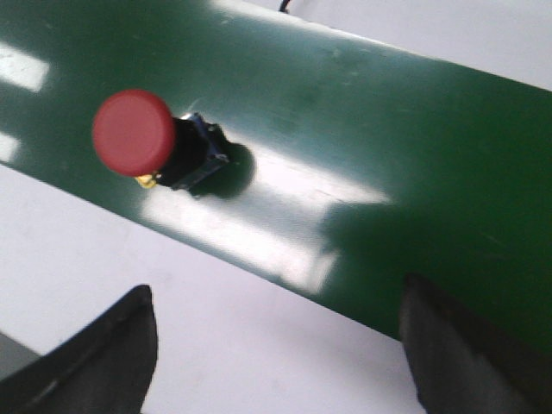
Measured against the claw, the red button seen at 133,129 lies left.
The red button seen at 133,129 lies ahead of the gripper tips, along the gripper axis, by 5.0 cm.
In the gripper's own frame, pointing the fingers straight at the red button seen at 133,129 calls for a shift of 5.2 cm left and 4.1 cm up.
